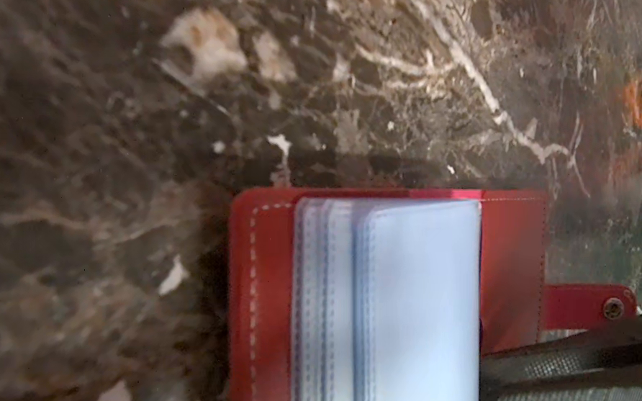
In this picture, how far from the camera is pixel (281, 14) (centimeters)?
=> 10.8
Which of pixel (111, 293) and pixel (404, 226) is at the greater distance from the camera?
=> pixel (404, 226)
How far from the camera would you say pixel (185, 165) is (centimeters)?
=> 9.4
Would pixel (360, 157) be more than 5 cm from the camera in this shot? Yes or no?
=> Yes
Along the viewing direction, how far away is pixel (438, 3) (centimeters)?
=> 14.9
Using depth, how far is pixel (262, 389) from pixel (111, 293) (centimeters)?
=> 3.0
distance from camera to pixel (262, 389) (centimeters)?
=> 9.4
